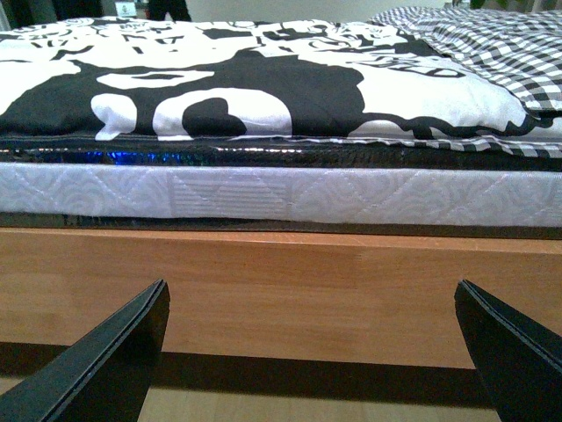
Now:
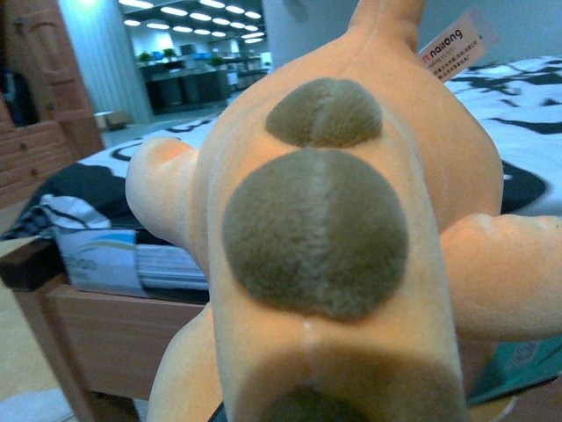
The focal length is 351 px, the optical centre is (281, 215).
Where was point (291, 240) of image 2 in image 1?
moved
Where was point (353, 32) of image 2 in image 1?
out of view
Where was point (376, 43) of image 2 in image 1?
out of view
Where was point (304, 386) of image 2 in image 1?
moved
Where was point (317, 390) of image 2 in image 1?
moved
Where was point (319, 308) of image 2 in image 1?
moved
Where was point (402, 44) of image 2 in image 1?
out of view
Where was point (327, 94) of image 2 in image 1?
moved
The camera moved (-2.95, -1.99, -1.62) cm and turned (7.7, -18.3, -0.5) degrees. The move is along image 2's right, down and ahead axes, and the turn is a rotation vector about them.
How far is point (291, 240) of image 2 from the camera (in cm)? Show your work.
Match in image 1: it moved, so can't triangulate
Depth ≈ 5.4 cm
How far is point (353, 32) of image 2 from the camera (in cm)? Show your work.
Match in image 1: out of view, so can't triangulate
Depth ≈ 14.6 cm
